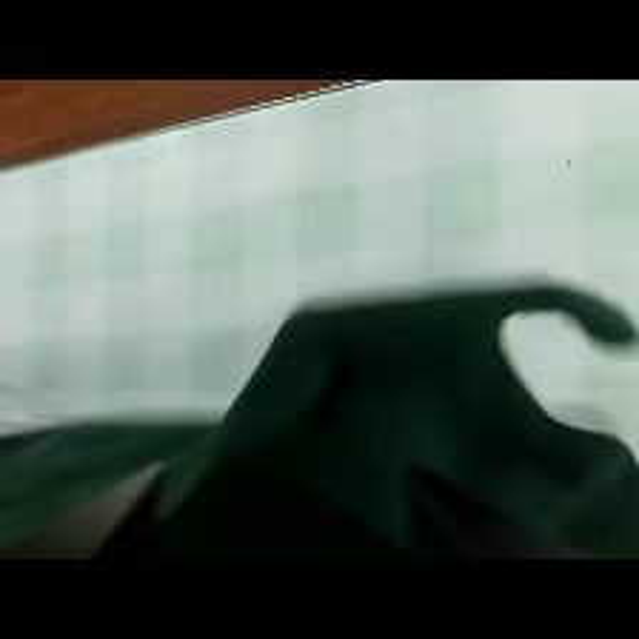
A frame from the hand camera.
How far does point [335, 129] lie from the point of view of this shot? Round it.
It's 38 centimetres away.

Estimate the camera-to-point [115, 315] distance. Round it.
About 46 centimetres from the camera.

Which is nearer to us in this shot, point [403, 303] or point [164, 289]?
Point [403, 303] is nearer the lens.

